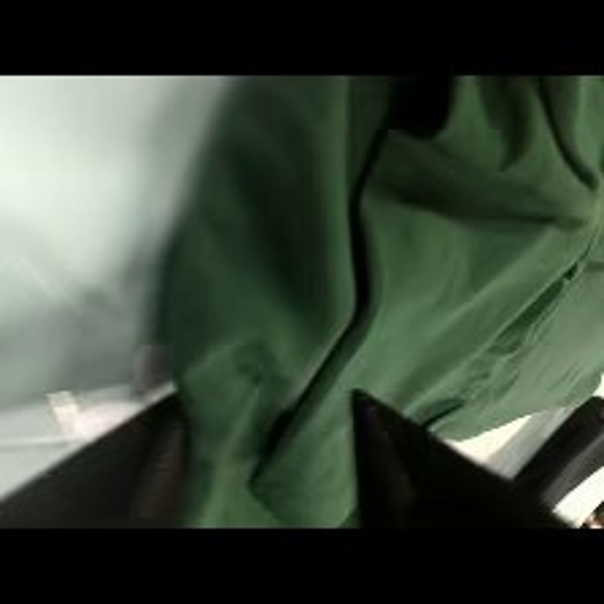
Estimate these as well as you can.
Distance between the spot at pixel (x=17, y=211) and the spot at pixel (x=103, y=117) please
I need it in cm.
2.3 cm.
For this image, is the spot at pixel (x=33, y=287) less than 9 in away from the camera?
Yes.
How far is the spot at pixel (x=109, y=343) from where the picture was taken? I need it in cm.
14.9 cm.
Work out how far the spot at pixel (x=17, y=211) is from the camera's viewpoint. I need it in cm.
11.4 cm.
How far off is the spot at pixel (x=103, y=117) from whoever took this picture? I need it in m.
0.113 m.
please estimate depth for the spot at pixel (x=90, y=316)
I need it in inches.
5.5 in.
